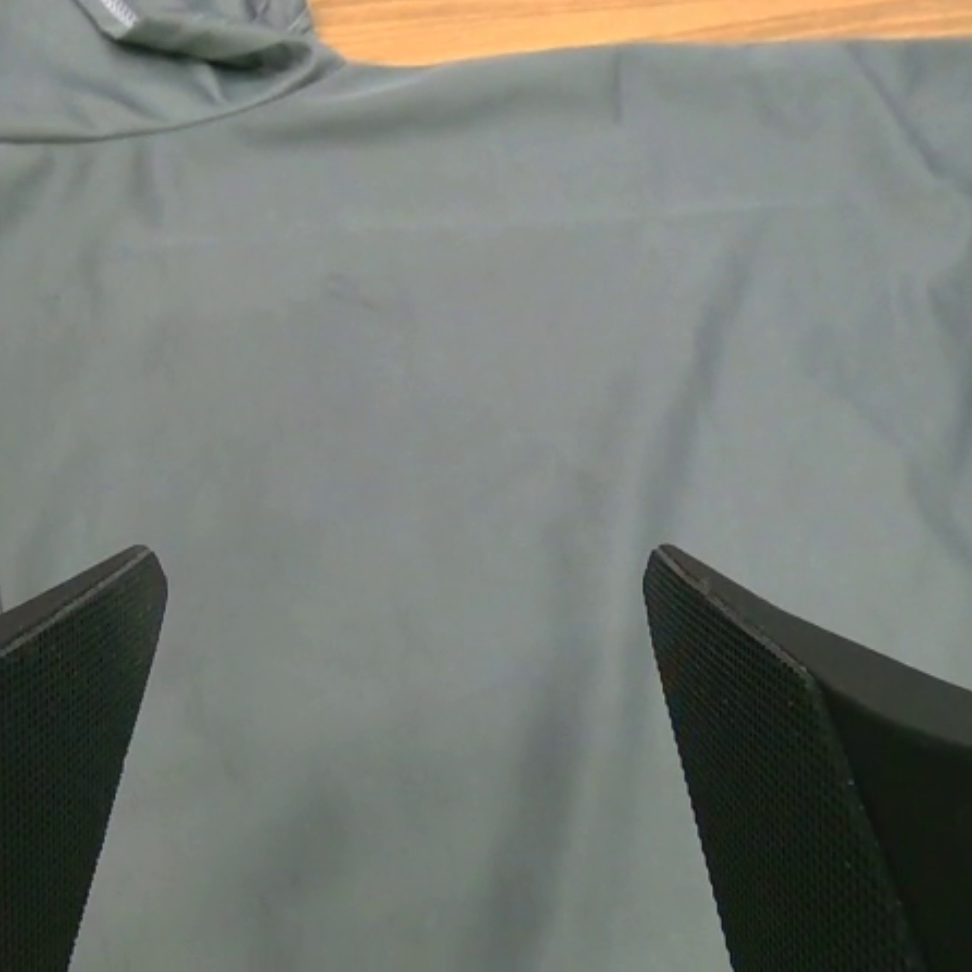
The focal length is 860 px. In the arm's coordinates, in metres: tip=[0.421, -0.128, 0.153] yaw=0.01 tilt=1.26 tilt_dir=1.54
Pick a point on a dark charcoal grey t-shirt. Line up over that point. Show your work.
Dark charcoal grey t-shirt: pixel (397, 345)
Where the gripper would land: (357, 674)
Offset right in the picture ≈ 0.010 m
Offset up in the picture ≈ 0.117 m
Picture right, in the arm's axes = (cos(yaw), sin(yaw)) = (cos(0.01), sin(0.01)) = (1.000, 0.010)
Picture up, in the arm's axes = (-sin(yaw), cos(yaw)) = (-0.010, 1.000)
Move = offset right × picture right + offset up × picture up = 0.010 × (1.000, 0.010) + 0.117 × (-0.010, 1.000) = (0.009, 0.117) m
New position = tip + move = (0.421, -0.128) + (0.009, 0.117) = (0.430, -0.011) m
Length of the move = √(0.009² + 0.117²) = 0.117 m
Already lined up (within 0.02 m)? 0.117 ≥ 0.02, so no
